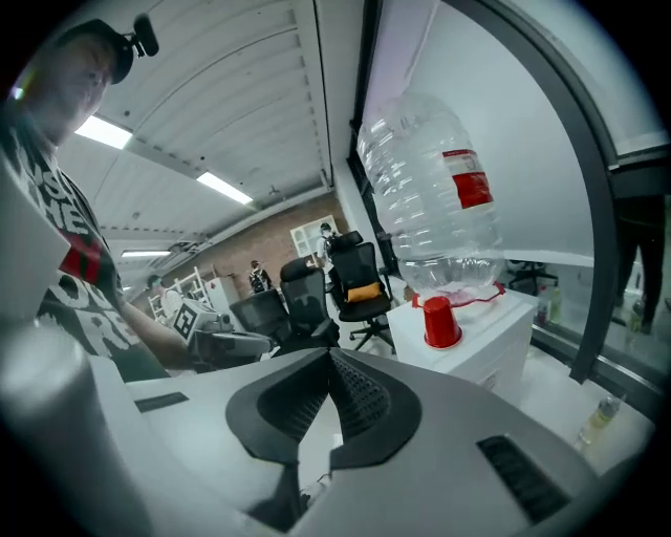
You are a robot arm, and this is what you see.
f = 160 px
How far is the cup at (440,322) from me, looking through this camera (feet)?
Its depth is about 0.8 feet.
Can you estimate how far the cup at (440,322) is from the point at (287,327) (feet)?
approx 4.8 feet
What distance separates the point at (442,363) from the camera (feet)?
It's 0.7 feet away.
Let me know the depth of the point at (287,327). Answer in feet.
Roughly 4.8 feet.
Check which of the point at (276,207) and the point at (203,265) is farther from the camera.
I think the point at (203,265).
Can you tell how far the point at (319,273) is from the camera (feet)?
Around 4.4 feet.
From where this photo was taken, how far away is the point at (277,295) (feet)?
Roughly 4.6 feet from the viewpoint.
